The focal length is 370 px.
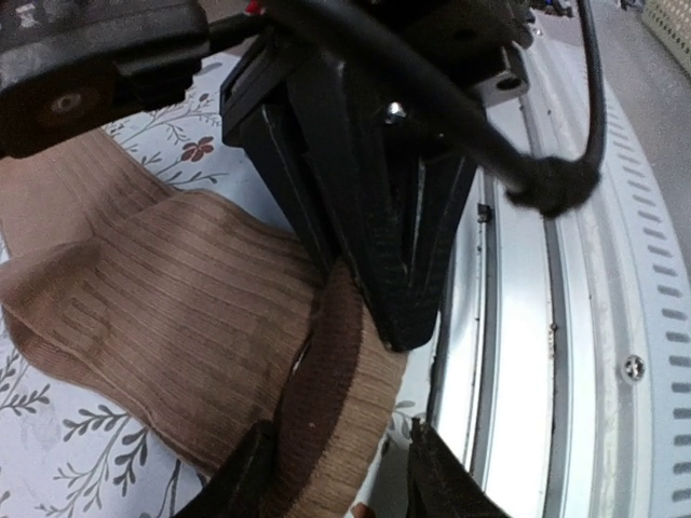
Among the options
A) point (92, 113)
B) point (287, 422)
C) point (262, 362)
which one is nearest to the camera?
point (92, 113)

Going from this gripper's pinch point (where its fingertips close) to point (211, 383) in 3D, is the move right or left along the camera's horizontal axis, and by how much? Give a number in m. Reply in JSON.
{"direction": "left", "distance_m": 0.040}

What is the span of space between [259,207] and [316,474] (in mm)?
106

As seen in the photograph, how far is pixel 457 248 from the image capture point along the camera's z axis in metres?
0.137

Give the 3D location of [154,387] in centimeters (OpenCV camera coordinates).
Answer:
(-6.1, 4.3, 10.3)

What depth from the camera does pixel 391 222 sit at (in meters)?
0.088

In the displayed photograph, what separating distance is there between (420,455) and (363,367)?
2.6cm

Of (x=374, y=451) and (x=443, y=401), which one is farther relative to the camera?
(x=443, y=401)

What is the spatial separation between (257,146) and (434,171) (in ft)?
0.175

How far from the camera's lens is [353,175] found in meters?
0.081

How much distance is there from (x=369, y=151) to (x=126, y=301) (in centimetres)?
10.2

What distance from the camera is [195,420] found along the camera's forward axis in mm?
98

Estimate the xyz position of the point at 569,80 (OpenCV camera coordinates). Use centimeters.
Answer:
(16.2, -12.4, 20.8)

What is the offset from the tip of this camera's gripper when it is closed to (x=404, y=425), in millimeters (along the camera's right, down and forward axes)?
(18, 0, 9)

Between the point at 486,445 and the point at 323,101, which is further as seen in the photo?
the point at 486,445

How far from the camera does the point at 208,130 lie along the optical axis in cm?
17.6

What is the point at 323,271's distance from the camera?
10.6cm

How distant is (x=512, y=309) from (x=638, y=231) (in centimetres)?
8.9

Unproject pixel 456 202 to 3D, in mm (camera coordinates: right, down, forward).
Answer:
(33, -15, 103)

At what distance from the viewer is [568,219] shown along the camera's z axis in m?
0.143

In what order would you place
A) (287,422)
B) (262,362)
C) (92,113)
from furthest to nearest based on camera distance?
(262,362)
(287,422)
(92,113)

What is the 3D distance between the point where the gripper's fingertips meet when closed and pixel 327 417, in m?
0.020

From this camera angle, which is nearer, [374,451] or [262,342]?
[374,451]

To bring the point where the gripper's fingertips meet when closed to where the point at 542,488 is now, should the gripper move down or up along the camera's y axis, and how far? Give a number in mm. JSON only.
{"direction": "down", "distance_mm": 23}

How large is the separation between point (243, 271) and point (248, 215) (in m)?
0.024

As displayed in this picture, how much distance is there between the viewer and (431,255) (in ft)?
0.328

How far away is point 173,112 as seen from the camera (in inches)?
7.33
